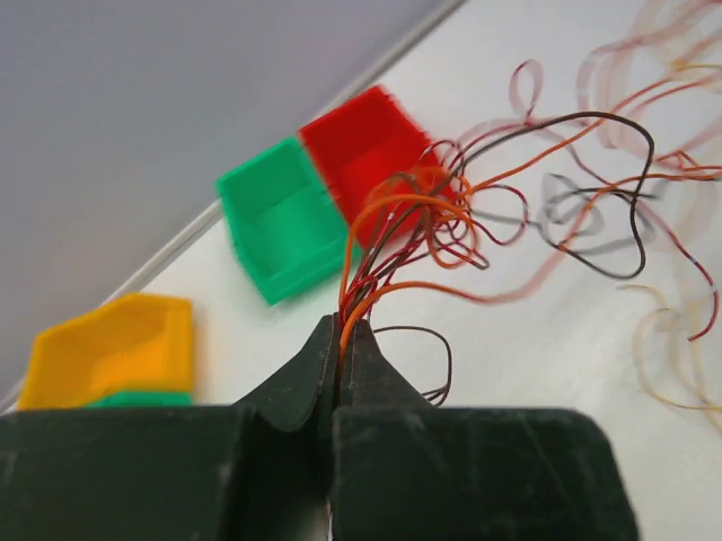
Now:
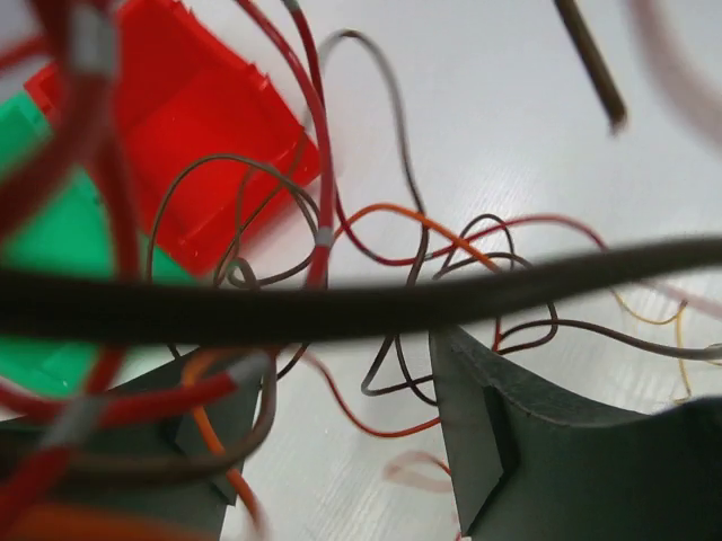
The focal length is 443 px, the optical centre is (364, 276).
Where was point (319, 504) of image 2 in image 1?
hidden
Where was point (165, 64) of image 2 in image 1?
[371, 128]
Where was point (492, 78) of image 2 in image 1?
[586, 159]
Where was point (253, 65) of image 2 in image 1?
[425, 132]
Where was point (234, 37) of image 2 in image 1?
[416, 117]
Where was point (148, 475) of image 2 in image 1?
on the gripper
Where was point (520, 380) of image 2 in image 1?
on the gripper
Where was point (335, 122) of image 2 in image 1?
[470, 175]
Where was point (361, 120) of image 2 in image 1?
[487, 175]
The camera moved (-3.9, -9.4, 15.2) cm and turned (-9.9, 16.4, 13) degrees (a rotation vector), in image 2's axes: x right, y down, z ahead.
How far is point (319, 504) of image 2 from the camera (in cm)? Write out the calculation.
In image 1: hidden, so can't triangulate
Depth by eye ~ 26.8 cm
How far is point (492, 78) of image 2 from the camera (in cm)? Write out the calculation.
In image 1: (586, 159)
Lens distortion: small
Corrected for the turn = (586, 159) rotated by (9.9, -16.4, -13) degrees = (415, 54)
Shift in x = 415 - 492 = -77 px
Pixels from centre = 415 - 364 = 51 px
Depth = (focal length * move right - pixels from centre * move ahead) / shift = (443 * (-3.9) - 51 * 15.2) / (-77) = (-1727.7 - 775.2) / (-77) = -2502.9 / (-77) = 32.5 cm
